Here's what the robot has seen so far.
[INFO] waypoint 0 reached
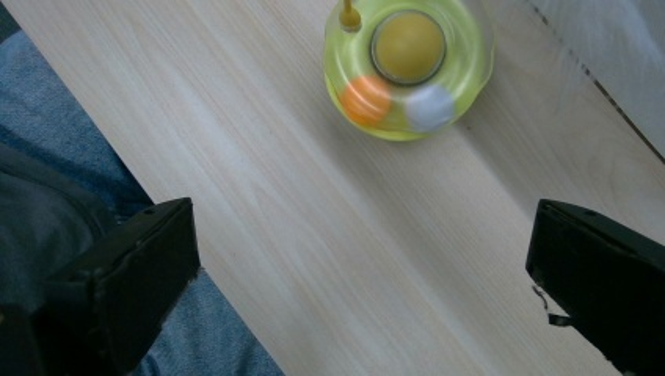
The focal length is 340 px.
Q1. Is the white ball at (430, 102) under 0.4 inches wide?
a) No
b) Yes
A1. a)

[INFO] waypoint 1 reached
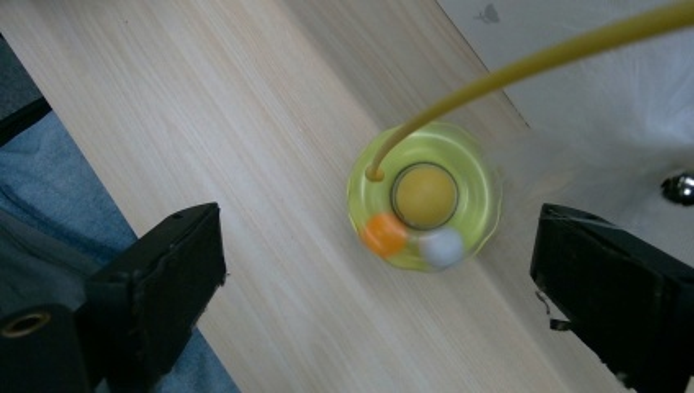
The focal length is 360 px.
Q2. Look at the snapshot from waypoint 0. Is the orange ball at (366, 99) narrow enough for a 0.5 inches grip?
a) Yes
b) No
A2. b)

